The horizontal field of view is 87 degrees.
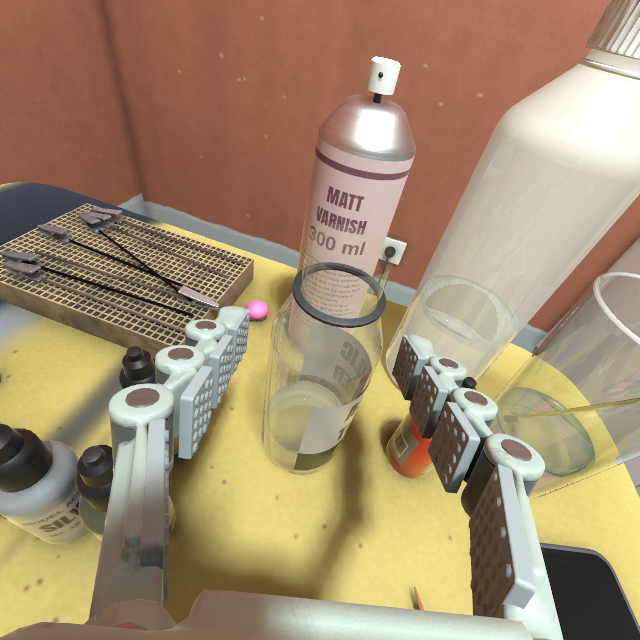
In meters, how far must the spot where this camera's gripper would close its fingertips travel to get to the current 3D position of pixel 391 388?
0.13

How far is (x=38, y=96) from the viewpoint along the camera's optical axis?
85.7 cm

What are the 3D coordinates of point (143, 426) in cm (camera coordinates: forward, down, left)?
(7.8, 2.5, 4.1)

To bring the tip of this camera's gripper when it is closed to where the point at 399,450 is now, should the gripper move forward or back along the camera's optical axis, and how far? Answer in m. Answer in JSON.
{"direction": "forward", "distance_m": 0.056}

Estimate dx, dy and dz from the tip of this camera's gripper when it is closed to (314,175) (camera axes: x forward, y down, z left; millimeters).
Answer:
(35, -96, 5)

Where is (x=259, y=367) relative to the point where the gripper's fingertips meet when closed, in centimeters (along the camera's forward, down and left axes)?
(10.6, 2.0, 4.8)

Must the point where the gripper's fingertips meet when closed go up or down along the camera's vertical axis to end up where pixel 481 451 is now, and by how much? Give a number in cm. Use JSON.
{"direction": "down", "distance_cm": 2.2}

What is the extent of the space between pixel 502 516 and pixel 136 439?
8.3 centimetres

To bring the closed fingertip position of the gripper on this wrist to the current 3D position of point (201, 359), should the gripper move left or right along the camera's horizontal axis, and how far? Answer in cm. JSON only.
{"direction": "left", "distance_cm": 4.0}

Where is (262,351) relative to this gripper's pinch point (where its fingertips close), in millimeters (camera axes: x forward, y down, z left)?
(118, 9, 48)

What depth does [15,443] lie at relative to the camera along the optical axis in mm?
119

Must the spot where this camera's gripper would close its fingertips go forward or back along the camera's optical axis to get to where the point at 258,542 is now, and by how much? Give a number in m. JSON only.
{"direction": "forward", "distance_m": 0.028}

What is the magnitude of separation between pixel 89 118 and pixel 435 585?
1.34 meters

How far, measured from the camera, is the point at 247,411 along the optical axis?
8.99 inches

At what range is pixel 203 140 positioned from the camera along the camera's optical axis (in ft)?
3.51

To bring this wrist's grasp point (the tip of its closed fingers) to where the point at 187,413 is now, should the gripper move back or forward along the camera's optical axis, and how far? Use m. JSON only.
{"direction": "back", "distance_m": 0.057}

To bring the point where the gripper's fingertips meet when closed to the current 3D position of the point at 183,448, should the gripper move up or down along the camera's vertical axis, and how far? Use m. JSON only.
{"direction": "down", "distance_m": 0.020}

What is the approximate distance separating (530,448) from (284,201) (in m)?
1.13

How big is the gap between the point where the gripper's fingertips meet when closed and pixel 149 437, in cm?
8.5

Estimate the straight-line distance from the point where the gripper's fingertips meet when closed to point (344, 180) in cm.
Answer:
9.1
